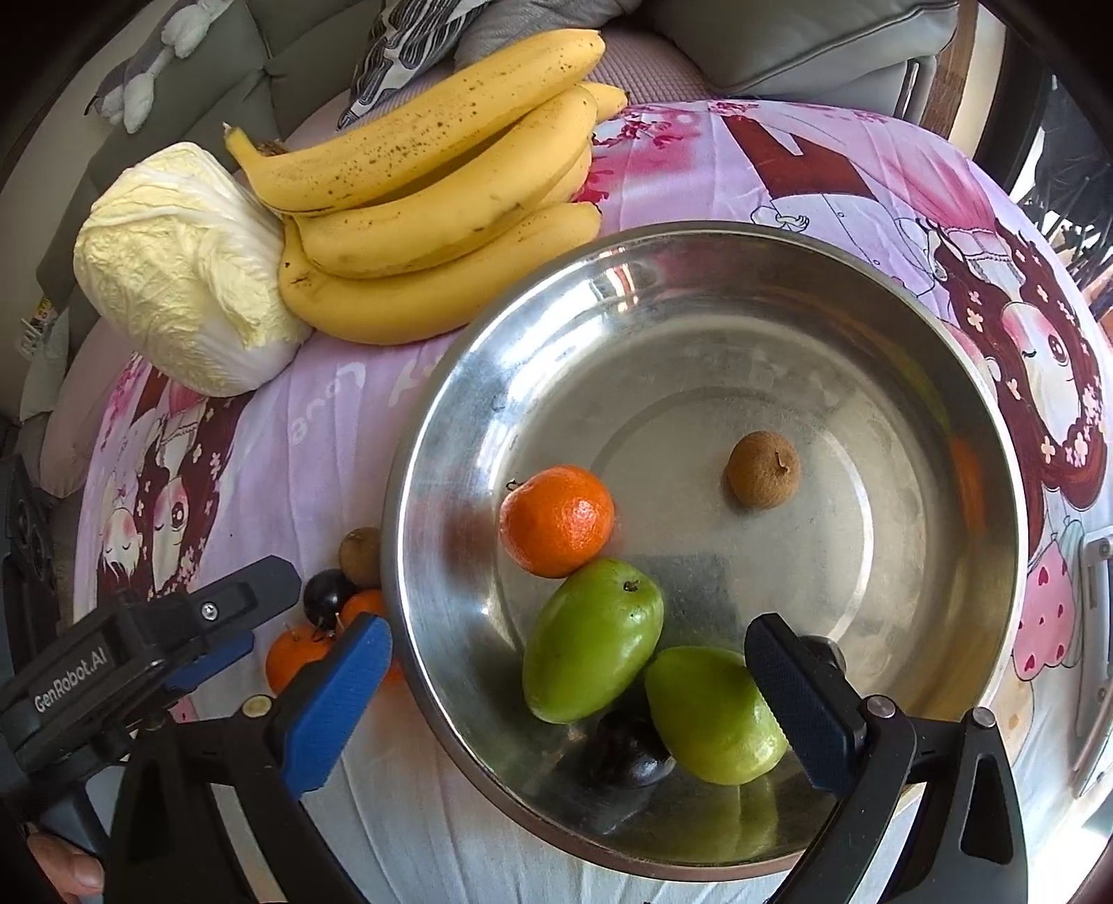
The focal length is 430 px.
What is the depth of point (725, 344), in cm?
15.8
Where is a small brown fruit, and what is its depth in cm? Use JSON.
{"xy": [763, 469], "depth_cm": 12.4}
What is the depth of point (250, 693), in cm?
16.8
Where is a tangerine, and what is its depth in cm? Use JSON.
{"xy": [558, 519], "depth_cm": 12.6}
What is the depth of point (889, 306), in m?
0.118
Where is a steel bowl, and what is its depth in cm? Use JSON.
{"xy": [631, 362], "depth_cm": 16.6}
